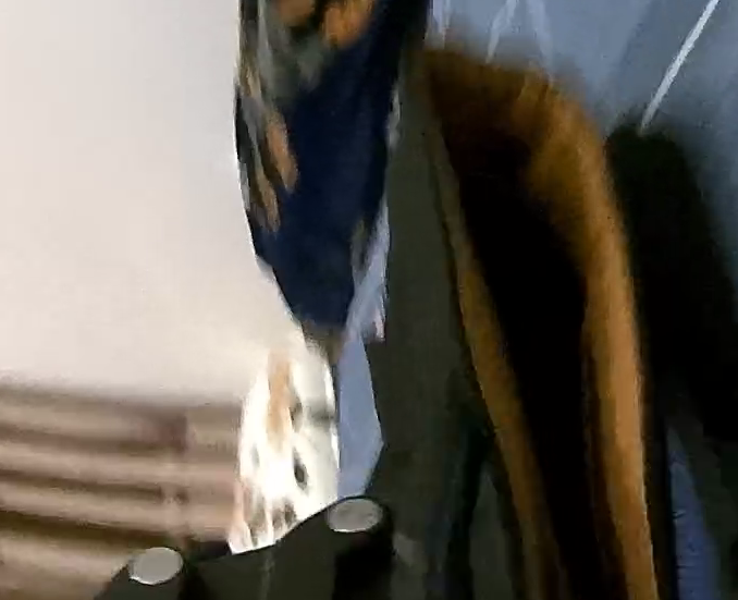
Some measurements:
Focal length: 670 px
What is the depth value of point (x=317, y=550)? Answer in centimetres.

Approximately 7.9 centimetres.

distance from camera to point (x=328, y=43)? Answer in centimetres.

Estimated at 46.8 centimetres.

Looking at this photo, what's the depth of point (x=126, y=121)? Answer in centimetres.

About 78.3 centimetres from the camera.

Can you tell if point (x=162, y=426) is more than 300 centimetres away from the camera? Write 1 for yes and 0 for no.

0

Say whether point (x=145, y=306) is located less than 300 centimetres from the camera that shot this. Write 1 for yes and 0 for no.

1

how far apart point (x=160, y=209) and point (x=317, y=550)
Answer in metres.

~0.900 metres

